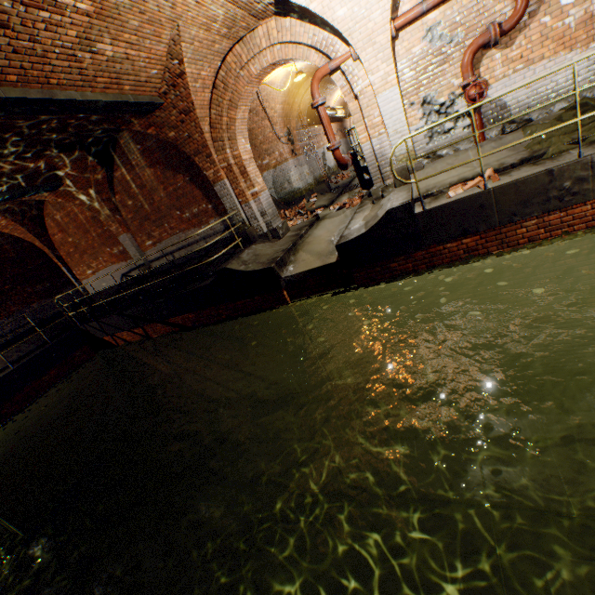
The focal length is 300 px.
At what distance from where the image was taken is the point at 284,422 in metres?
9.12

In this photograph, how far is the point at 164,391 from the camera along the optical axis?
1198 centimetres

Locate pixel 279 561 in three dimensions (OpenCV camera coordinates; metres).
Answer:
(-0.39, 5.70, 6.41)

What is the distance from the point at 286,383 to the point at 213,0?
9.03 metres

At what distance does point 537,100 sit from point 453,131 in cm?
152

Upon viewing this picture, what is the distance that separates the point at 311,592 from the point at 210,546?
9.81 feet

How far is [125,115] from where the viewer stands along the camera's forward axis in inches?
293

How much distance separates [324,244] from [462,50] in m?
4.74

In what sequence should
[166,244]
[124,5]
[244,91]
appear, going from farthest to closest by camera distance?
[166,244]
[244,91]
[124,5]

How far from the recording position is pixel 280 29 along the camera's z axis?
21.6 feet

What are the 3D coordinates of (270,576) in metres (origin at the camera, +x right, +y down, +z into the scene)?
(-0.57, 5.84, 6.22)

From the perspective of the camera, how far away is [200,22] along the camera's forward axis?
18.9 feet

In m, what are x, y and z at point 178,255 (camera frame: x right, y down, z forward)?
(-4.44, -1.57, 11.06)

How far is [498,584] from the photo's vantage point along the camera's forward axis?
471cm

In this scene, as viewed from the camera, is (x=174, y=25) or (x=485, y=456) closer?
(x=174, y=25)

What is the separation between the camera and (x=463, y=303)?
623cm

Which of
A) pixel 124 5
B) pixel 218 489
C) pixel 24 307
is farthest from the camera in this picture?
pixel 24 307

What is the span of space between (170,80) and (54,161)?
4.54 metres

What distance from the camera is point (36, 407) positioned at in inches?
388

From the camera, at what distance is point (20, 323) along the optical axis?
11719mm

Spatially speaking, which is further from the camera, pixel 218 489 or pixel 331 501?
pixel 218 489

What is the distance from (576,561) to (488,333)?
12.4 ft

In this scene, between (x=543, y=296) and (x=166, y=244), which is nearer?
(x=543, y=296)
